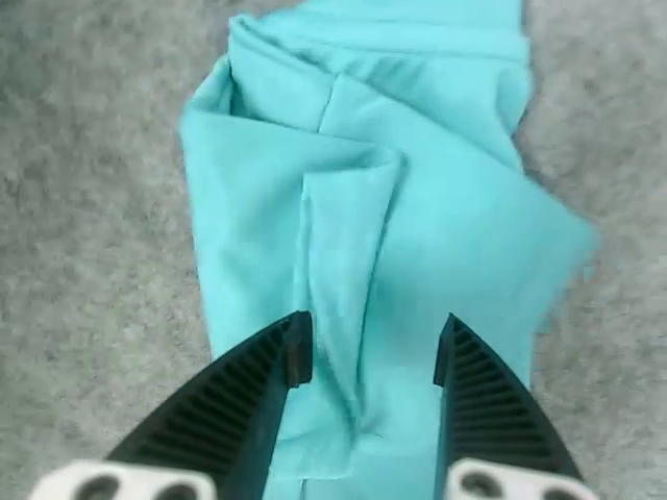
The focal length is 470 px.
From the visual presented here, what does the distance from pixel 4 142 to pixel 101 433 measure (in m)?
0.116

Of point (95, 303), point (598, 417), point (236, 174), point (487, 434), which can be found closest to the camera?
point (487, 434)

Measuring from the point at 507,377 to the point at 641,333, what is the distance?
0.129 metres

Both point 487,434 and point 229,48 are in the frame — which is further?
point 229,48

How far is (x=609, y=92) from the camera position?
0.528 feet

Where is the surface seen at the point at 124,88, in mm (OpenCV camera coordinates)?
(-69, -51, 149)

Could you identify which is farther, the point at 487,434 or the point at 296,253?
the point at 296,253

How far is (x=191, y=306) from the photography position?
0.175 meters

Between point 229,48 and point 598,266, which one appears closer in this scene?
point 229,48

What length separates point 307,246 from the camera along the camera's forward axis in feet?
0.507

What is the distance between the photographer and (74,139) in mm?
153

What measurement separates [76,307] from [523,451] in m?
0.157

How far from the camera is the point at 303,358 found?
12.2 centimetres

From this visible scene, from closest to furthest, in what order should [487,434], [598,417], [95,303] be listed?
1. [487,434]
2. [95,303]
3. [598,417]

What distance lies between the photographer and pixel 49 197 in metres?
0.158

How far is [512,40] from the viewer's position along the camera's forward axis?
0.492 ft

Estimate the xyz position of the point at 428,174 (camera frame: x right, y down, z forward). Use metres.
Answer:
(0.028, -0.025, 0.154)

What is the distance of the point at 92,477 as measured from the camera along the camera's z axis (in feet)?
0.232

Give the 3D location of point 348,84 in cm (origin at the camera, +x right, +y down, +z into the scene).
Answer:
(0.1, -5.0, 14.2)

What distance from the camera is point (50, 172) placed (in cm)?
15.6

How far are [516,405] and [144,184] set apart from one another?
0.132 m

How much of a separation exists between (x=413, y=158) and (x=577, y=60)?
0.065 meters

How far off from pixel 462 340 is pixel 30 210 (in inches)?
5.75
